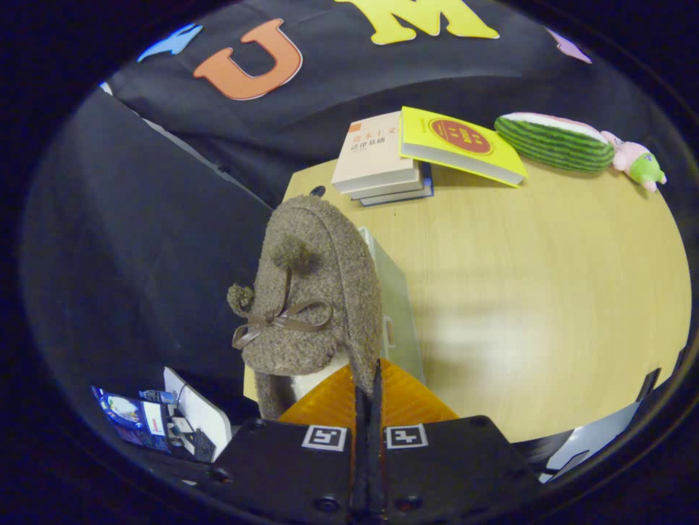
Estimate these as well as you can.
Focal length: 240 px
**Question:** Guess how far the yellow book located at x=460, y=146 is from the lens. Use a full sentence.
**Answer:** Along the camera's viewing axis, the yellow book located at x=460, y=146 is 13.8 inches out.

**Question:** Judging by depth only, is point x=536, y=183 nearer to the viewer than the pale wooden table located at x=548, y=291?
**Answer:** No.

**Question:** What is the distance between the camera and point x=522, y=196? Use a full sentence.
**Answer:** Point x=522, y=196 lies at roughly 14.2 inches from the camera.

**Question:** Could you tell me how far apart the yellow book located at x=460, y=146 and the pale wooden table located at x=548, y=291 really are? Use a full sentence.
**Answer:** The straight-line distance between the yellow book located at x=460, y=146 and the pale wooden table located at x=548, y=291 is 12.7 inches.

**Question:** Point x=507, y=300: less than 28 inches from camera?
**Answer:** Yes.

